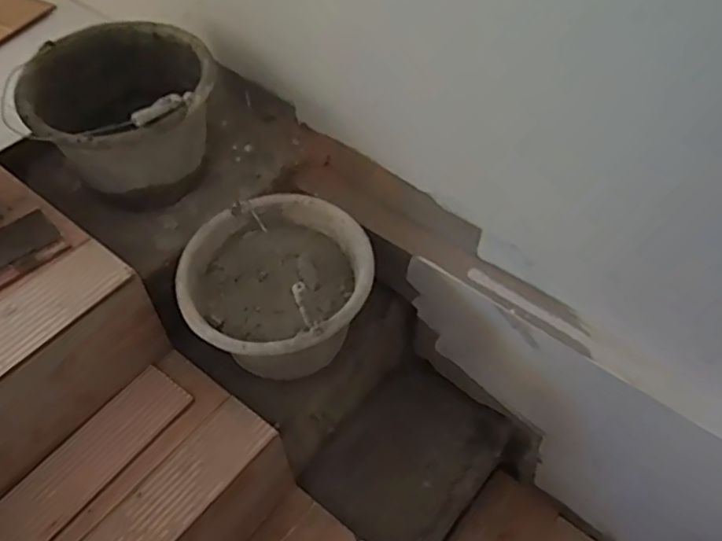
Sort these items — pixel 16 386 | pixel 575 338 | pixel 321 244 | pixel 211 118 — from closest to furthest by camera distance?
pixel 16 386 < pixel 575 338 < pixel 321 244 < pixel 211 118

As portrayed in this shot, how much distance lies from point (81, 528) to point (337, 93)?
2.412ft

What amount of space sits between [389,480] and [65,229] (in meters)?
0.698

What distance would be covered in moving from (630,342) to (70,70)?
3.167 feet

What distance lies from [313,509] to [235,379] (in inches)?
10.99

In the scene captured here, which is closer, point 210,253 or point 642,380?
point 642,380

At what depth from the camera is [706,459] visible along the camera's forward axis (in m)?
0.891

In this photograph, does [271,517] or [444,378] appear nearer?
[271,517]

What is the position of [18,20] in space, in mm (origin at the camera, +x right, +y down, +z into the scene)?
(-707, -517, 1274)

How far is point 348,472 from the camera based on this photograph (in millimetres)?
1127

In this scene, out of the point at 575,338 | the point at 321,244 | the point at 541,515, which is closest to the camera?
the point at 575,338

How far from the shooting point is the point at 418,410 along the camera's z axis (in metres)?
1.196

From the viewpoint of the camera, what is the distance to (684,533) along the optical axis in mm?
1075

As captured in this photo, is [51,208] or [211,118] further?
[211,118]

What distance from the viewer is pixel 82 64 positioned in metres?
1.007

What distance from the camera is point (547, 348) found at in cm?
93.0

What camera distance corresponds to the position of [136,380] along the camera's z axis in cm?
100.1

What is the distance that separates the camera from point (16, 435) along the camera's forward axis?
86.2 centimetres

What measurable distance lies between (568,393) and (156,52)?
881 mm

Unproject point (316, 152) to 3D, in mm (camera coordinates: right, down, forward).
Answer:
(-80, -211, 1109)

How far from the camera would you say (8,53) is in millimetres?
1211

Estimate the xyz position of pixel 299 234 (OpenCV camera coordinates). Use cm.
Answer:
(-10.2, -5.9, 101.7)

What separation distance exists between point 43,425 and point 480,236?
2.306 ft
